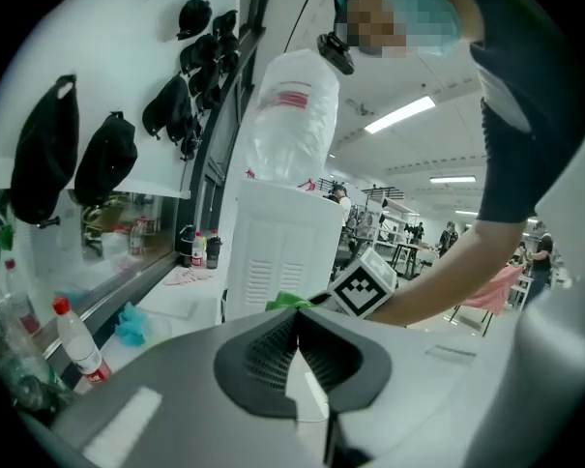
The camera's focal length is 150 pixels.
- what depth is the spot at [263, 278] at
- Around 13.3 inches
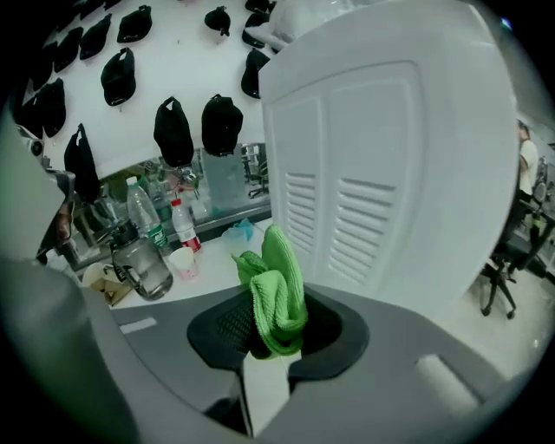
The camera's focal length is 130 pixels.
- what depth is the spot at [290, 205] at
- Around 7.7 inches
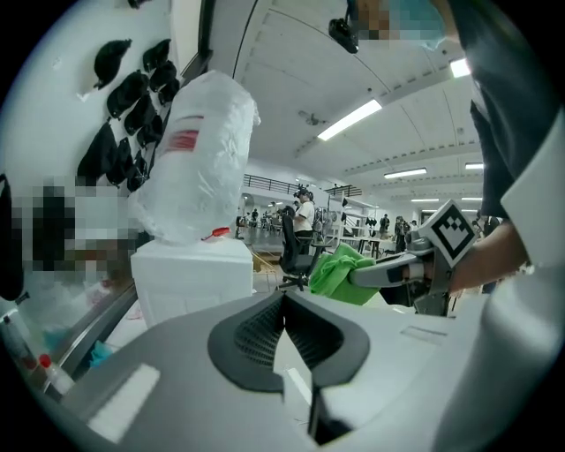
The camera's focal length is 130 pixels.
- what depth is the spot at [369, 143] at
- Around 93.5 inches
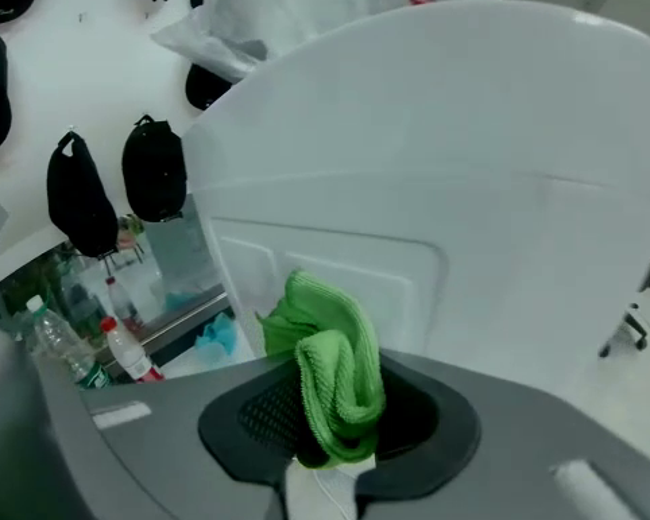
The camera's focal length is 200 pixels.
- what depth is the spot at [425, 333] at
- Around 3.0 inches
